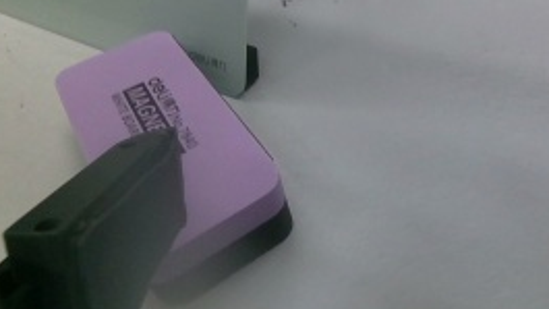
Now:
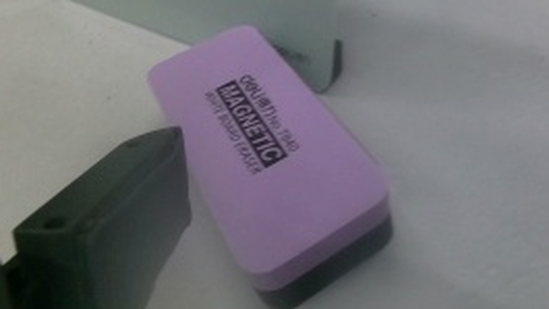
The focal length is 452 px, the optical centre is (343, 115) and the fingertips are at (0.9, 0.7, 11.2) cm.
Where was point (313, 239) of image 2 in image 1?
[200, 229]
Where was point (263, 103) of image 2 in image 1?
[168, 103]
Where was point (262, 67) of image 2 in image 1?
[171, 70]
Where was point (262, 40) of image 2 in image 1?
[175, 44]
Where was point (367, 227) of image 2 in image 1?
[261, 218]
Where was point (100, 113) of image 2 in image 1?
[10, 120]
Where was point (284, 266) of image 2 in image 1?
[169, 256]
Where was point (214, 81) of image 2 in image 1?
[122, 84]
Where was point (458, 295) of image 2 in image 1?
[368, 288]
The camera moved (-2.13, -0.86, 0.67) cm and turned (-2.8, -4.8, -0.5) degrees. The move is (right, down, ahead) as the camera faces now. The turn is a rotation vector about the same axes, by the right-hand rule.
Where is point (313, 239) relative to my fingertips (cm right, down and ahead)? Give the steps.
Match in image 1: (200, 229)
Lens distortion: small
Without the rotation = (200, 229) rotated by (2.8, 4.8, 0.5) degrees = (241, 202)
Parallax in x = 241 - 313 = -72 px
Pixels from centre = 241 - 343 = -102 px
Depth = (focal length · move right - pixels from centre · move ahead) / parallax = (452 · (-2.13) - (-102) · 0.67) / (-72) = (-962.76 - (-68.34)) / (-72) = -894.42 / (-72) = 12.4 cm
Right of the camera = (x - centre x) · depth / focal length = (313 - 343) · 12.4 / 452 = -0.8 cm
Down from the camera = (y - centre y) · depth / focal length = (239 - 115) · 12.4 / 452 = 3.4 cm
Offset = (right, down, depth) - fingertips = (-0.8, 3.4, 12.4) - (0.9, 0.7, 11.2) = (-1.7, 2.7, 1.2) cm
Between the fingers? no
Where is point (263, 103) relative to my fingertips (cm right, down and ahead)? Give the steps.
Match in image 1: (168, 103)
Lens distortion: small
Without the rotation = (168, 103) rotated by (2.8, 4.8, 0.5) degrees = (210, 80)
Parallax in x = 210 - 263 = -53 px
Pixels from centre = 210 - 343 = -133 px
Depth = (focal length · move right - pixels from centre · move ahead) / parallax = (452 · (-2.13) - (-133) · 0.67) / (-53) = (-962.76 - (-89.11)) / (-53) = -873.65 / (-53) = 16.5 cm
Right of the camera = (x - centre x) · depth / focal length = (263 - 343) · 16.5 / 452 = -2.9 cm
Down from the camera = (y - centre y) · depth / focal length = (103 - 115) · 16.5 / 452 = -0.4 cm
Offset = (right, down, depth) - fingertips = (-2.9, -0.4, 16.5) - (0.9, 0.7, 11.2) = (-3.8, -1.1, 5.3) cm
Between the fingers? no
